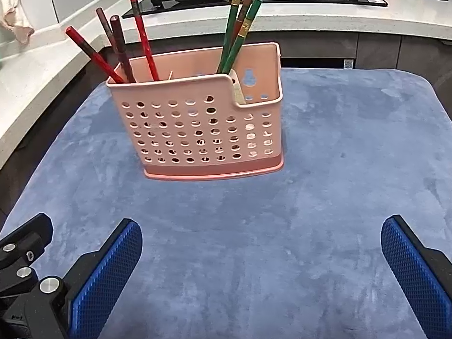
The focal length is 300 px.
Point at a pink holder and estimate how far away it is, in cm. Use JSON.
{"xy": [187, 129], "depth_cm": 31.5}
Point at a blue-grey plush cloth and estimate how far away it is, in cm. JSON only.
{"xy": [261, 315], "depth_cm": 24.1}
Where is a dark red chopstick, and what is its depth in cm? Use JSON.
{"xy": [70, 32], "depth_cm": 21.9}
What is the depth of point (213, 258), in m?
0.287
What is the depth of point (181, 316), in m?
0.241
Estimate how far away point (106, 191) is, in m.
0.357
